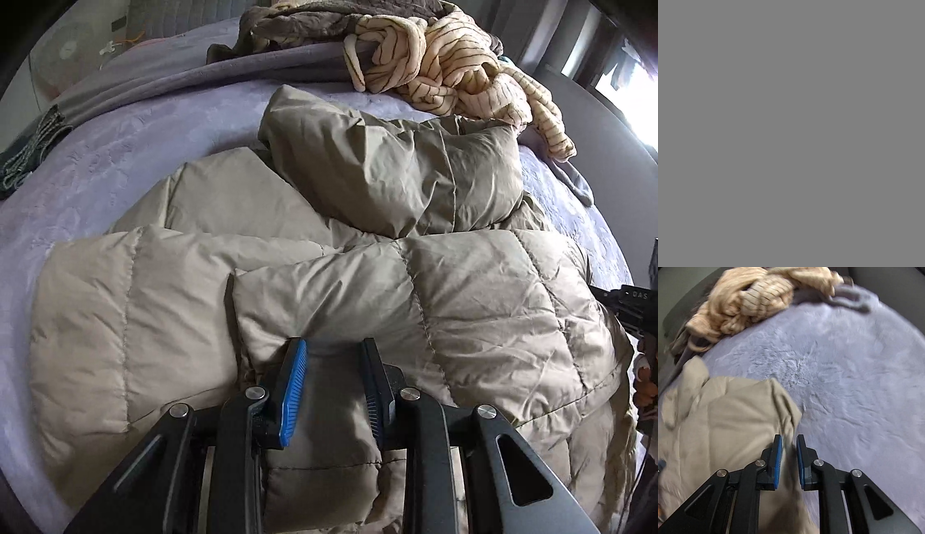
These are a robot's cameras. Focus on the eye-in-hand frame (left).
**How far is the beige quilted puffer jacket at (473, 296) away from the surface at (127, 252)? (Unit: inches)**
It comes to 6.8in.

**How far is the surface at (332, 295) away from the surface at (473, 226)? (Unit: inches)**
It comes to 4.8in.

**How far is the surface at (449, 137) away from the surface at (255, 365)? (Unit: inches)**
It comes to 8.3in.

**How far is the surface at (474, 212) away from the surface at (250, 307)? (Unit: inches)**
It comes to 6.3in.

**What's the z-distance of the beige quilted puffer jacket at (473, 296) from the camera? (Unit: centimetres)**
The depth is 11.6cm.

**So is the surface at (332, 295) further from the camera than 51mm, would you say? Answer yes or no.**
yes

